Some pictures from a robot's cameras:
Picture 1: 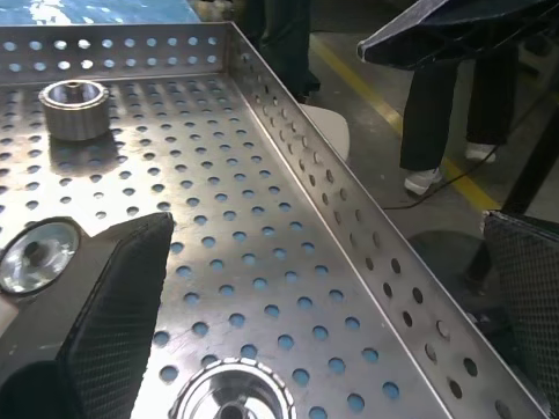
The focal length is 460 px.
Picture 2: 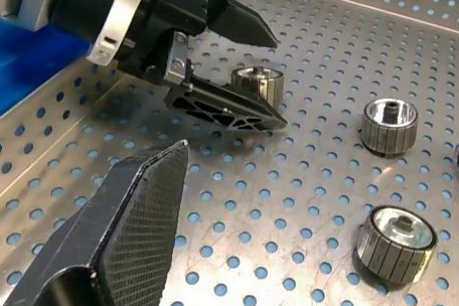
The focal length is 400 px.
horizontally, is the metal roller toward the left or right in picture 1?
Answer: left
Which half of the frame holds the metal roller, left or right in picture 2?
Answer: right
